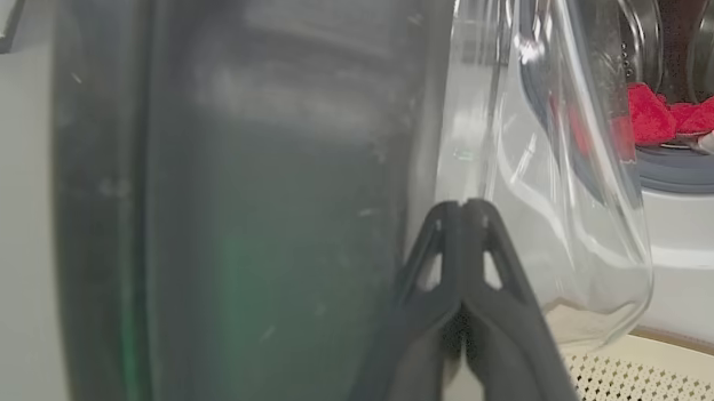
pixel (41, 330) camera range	31.1 in
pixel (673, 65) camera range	29.3 in
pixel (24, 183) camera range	42.3 in
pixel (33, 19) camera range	69.3 in
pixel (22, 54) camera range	61.9 in
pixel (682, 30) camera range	28.3 in
